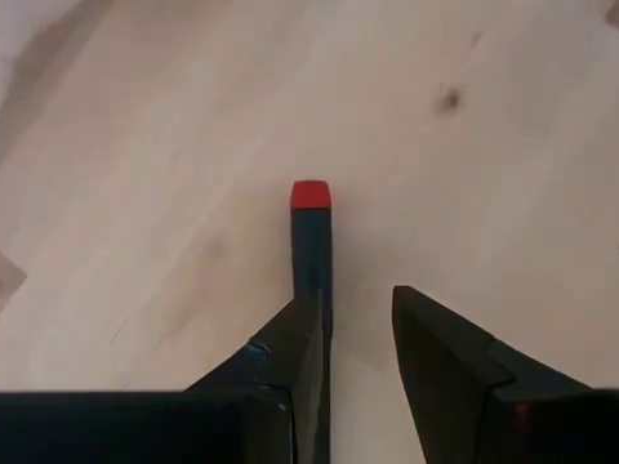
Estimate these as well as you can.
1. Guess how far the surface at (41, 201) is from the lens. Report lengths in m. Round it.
0.16 m
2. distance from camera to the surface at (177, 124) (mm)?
157 mm
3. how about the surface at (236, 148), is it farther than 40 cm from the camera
Nope
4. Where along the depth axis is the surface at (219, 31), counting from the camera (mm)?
159 mm
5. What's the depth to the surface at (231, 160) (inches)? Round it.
6 in
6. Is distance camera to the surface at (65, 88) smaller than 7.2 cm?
Nope
